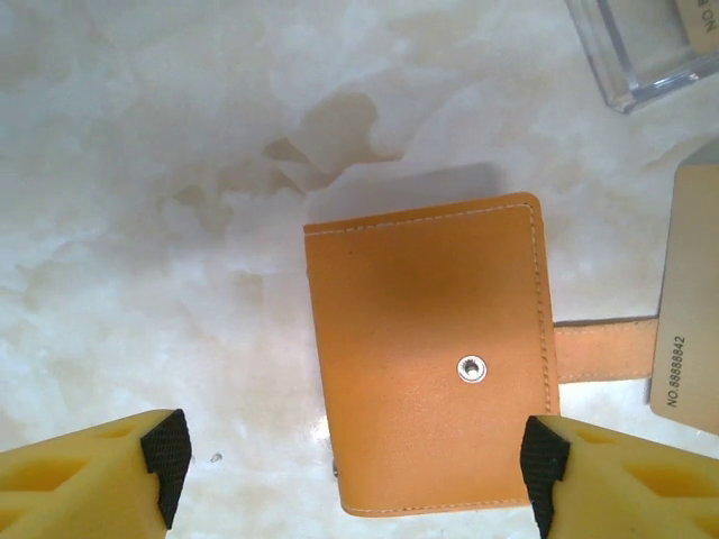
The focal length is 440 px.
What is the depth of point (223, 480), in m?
0.177
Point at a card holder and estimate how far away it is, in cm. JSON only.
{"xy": [433, 309], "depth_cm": 13.8}
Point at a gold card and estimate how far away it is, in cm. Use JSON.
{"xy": [685, 378], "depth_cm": 15.5}
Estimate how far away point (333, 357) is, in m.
0.145
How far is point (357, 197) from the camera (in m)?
0.152
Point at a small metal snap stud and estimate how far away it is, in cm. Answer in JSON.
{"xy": [470, 367], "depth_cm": 14.0}
